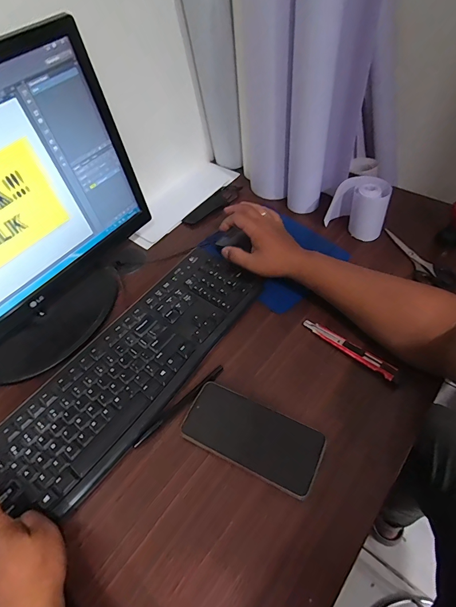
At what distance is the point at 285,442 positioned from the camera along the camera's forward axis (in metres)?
0.407

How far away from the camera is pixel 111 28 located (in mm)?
608

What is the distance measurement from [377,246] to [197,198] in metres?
0.384

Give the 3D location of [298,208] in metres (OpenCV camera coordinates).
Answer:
(0.138, -0.185, 0.677)

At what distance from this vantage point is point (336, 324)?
50.4 centimetres

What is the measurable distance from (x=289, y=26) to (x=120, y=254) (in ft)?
1.437

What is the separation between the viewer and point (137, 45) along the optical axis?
24.58 inches

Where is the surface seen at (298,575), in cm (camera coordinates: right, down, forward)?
(7.0, 27.0, 34.7)

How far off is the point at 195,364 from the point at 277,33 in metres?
0.470

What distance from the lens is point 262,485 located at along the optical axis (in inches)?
15.27

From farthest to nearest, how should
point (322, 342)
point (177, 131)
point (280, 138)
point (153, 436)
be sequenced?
point (177, 131), point (280, 138), point (322, 342), point (153, 436)

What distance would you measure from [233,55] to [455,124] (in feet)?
1.955

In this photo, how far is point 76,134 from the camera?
43.5cm

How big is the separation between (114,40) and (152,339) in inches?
21.24

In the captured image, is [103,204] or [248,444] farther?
[103,204]

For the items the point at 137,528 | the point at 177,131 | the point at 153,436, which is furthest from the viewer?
the point at 177,131

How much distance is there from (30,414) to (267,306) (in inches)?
14.07

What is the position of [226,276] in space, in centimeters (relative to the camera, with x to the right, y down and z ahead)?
(-0.2, -4.3, 56.3)

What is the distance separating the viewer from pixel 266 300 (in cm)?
54.0

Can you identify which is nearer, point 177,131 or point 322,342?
point 322,342

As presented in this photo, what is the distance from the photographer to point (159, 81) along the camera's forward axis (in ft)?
2.178

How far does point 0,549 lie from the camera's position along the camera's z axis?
315mm

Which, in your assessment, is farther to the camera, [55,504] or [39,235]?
[39,235]
